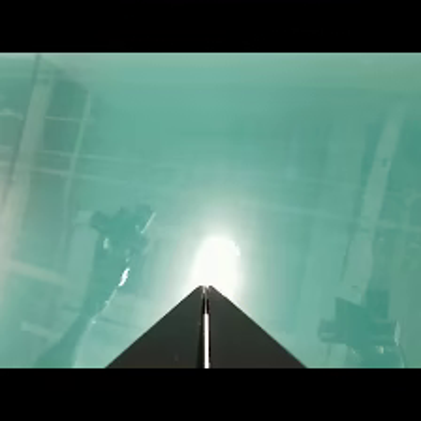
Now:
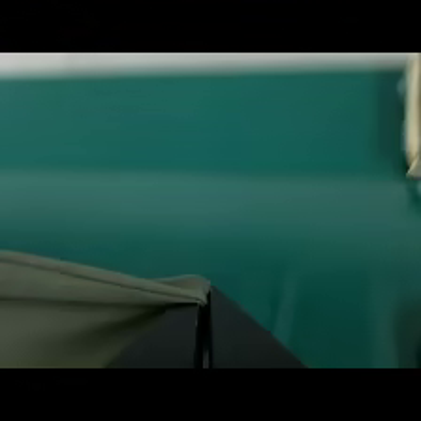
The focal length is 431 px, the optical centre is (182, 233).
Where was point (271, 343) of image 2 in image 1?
on the gripper
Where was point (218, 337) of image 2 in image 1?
on the gripper
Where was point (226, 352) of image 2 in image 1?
on the gripper
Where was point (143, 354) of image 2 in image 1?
on the gripper
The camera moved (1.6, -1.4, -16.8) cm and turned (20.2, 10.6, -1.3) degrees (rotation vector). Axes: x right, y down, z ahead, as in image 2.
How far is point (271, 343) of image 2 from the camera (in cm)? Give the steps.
Same point in image 1: it moves with the camera, so can't triangulate
Depth by eye ≈ 11.9 cm
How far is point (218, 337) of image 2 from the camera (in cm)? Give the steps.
Same point in image 1: it moves with the camera, so can't triangulate
Depth by eye ≈ 12.5 cm
